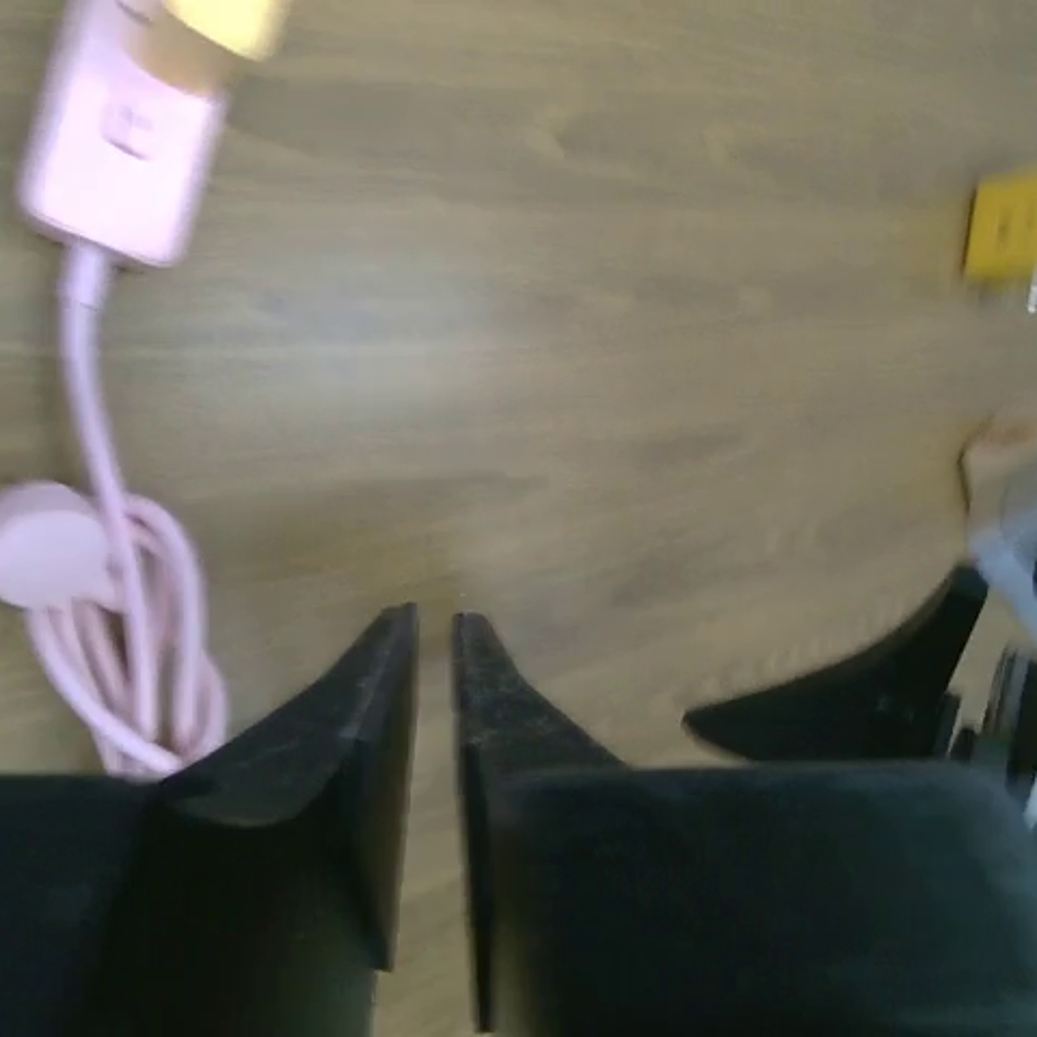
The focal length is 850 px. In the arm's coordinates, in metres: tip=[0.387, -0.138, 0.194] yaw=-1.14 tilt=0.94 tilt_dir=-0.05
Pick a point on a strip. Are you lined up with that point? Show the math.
Strip: at (115, 130)
Where the gripper would land, going straight down: (182, 540)
Gap right in the image ≈ -0.023 m
Gap up in the image ≈ 0.126 m
Image right, in the arm's axes = (cos(yaw), sin(yaw)) = (cos(-1.14), sin(-1.14)) = (0.418, -0.909)
Image up, in the arm's axes = (-sin(yaw), cos(yaw)) = (0.909, 0.418)
Move = gap right * image right + gap up * image up = -0.023 * (0.418, -0.909) + 0.126 * (0.909, 0.418) = (0.105, 0.074) m
Target = tip + move = (0.387, -0.138) + (0.105, 0.074) = (0.492, -0.064) m
Length of the move = sqrt(0.105^2 + 0.074^2) = 0.128 m
Lined up (within 0.02 m)? 0.128 >= 0.02, so no
